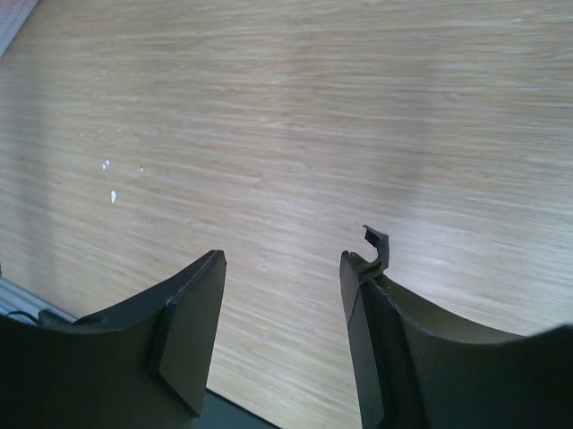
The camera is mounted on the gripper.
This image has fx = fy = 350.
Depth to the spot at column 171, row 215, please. 42.0 centimeters
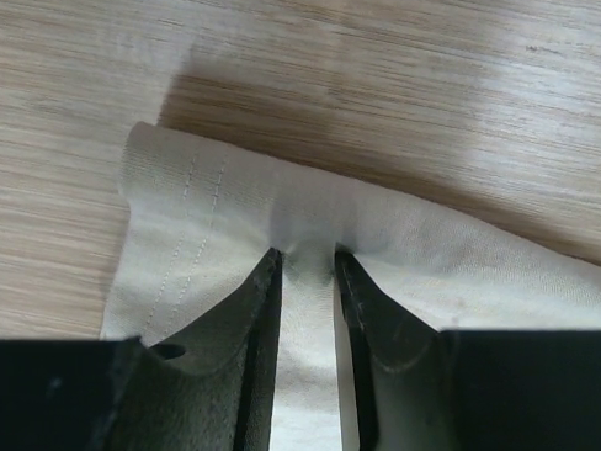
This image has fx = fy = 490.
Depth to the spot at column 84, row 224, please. 15.5 centimeters
